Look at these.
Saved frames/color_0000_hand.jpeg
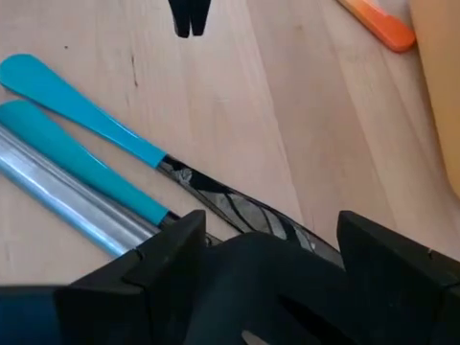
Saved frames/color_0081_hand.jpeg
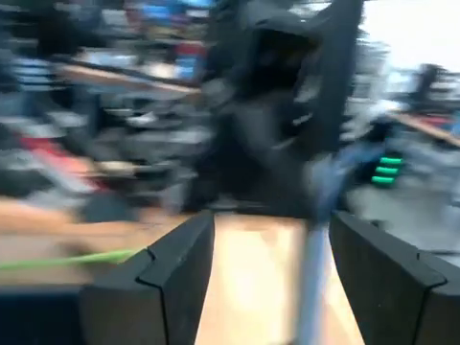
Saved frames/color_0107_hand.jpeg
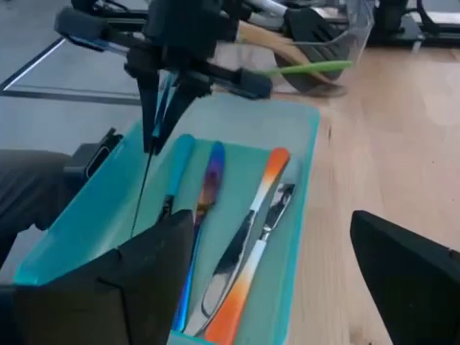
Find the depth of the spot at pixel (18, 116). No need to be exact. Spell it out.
One hundred eighty-seven centimetres.
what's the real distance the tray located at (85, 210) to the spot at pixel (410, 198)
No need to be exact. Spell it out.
Thirty-three centimetres.
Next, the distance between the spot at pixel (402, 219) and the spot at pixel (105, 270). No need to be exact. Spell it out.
Thirty-two centimetres.
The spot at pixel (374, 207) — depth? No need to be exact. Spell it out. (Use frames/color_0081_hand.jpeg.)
Two hundred ninety-seven centimetres.
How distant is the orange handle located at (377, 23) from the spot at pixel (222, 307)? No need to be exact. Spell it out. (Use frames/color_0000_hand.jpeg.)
Twenty centimetres.
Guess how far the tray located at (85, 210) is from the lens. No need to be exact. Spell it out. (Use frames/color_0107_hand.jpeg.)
Thirty centimetres.
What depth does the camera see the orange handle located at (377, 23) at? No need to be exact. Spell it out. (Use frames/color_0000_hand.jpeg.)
Twenty centimetres.
